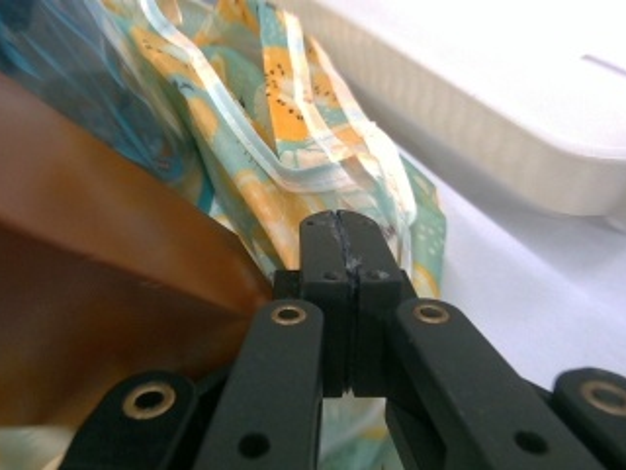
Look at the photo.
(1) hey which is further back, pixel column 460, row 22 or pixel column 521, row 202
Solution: pixel column 460, row 22
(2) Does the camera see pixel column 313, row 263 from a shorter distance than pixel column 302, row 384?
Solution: no
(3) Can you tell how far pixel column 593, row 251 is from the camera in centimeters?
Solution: 13.8cm
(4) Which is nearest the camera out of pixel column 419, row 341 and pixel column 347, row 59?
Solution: pixel column 419, row 341
